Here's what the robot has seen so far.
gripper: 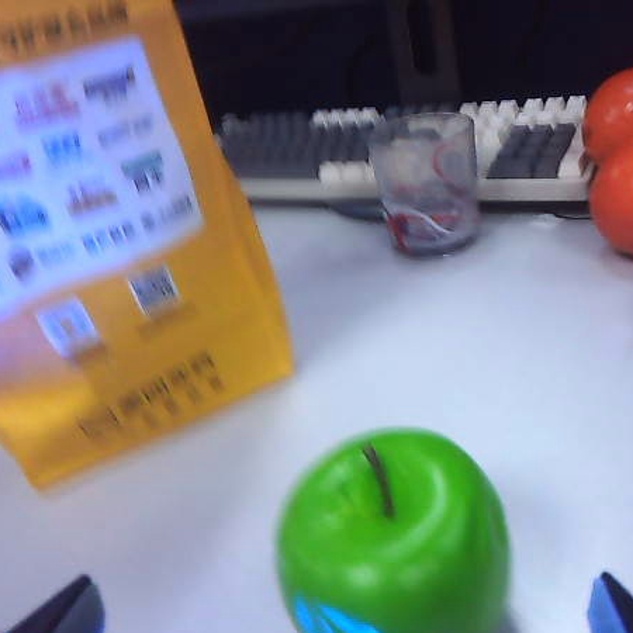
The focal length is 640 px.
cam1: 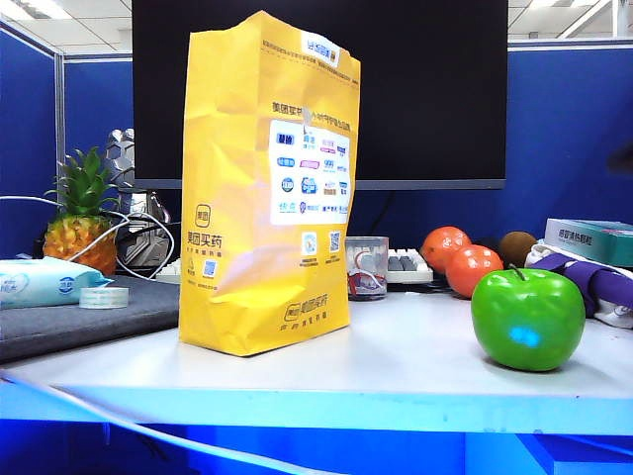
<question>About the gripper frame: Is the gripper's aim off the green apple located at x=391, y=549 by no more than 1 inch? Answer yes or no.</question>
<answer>No</answer>
